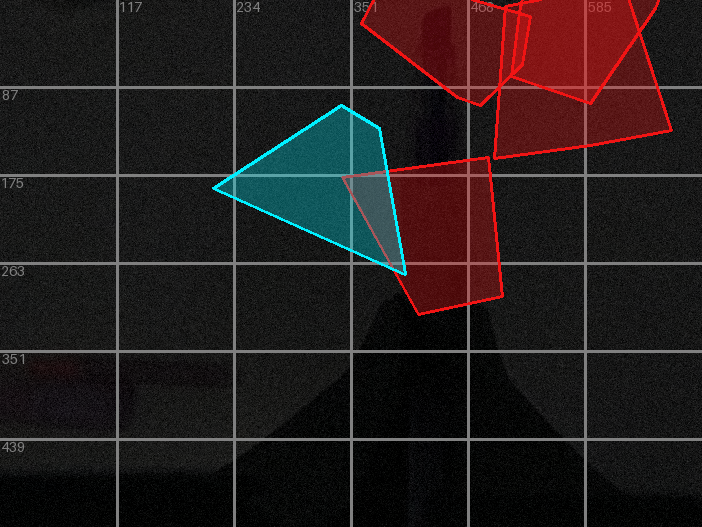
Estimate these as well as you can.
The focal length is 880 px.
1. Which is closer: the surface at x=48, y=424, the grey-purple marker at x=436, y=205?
the grey-purple marker at x=436, y=205
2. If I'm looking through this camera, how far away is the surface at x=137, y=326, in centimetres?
about 48.0 centimetres
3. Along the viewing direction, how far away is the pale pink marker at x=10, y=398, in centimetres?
about 46.5 centimetres
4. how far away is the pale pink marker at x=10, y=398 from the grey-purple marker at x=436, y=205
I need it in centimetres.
about 38.8 centimetres
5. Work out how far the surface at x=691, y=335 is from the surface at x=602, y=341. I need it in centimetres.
about 4.9 centimetres
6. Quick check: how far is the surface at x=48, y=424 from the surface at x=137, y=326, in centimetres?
about 6.3 centimetres
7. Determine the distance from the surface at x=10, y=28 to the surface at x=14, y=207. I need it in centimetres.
about 11.0 centimetres
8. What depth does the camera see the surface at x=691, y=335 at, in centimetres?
about 45.4 centimetres
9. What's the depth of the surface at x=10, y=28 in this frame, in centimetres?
about 53.0 centimetres
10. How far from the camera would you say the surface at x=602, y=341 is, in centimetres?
about 45.8 centimetres
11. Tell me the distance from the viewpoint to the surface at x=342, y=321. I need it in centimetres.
about 47.2 centimetres
